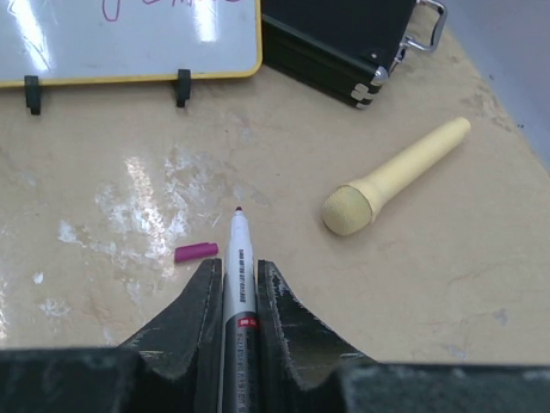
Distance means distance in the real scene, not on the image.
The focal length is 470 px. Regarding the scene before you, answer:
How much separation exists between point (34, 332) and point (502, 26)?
2.198 ft

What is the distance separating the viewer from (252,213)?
0.474 meters

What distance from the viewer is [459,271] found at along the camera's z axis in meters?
0.504

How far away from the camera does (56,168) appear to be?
17.45 inches

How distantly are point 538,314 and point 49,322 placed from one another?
1.583ft

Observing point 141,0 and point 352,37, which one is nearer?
point 141,0

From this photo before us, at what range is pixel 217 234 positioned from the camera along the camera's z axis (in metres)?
0.455

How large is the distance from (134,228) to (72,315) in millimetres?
96

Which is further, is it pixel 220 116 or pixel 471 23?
pixel 471 23

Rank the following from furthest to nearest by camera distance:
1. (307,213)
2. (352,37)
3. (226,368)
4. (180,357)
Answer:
(352,37)
(307,213)
(226,368)
(180,357)

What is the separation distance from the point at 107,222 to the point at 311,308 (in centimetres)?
20.8

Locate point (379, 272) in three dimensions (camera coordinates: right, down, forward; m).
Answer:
(0.105, 0.067, 0.480)

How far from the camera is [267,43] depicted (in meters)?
0.537

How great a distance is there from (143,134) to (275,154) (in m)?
0.141

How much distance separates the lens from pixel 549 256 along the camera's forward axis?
0.543m

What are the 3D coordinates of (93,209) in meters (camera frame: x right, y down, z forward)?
(-0.172, 0.003, 0.435)

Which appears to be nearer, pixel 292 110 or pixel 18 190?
pixel 18 190

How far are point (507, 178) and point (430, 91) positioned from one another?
14.4 centimetres

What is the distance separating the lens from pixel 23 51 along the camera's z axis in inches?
17.47

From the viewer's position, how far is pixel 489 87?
0.648 metres

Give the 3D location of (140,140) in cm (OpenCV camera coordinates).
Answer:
(-14.0, -6.9, 48.0)

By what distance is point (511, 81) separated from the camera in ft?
2.145

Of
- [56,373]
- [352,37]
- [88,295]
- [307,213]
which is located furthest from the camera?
[352,37]
